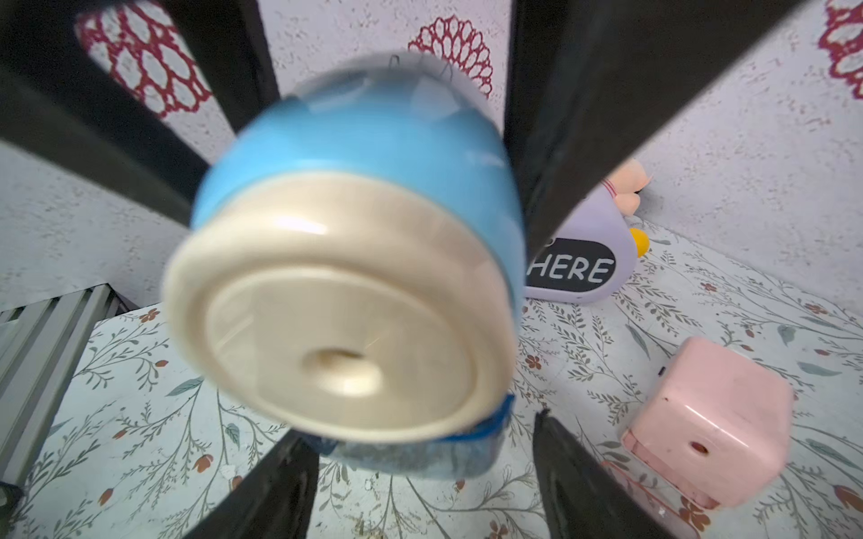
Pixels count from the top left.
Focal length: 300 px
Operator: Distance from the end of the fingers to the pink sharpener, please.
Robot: about 16.1cm
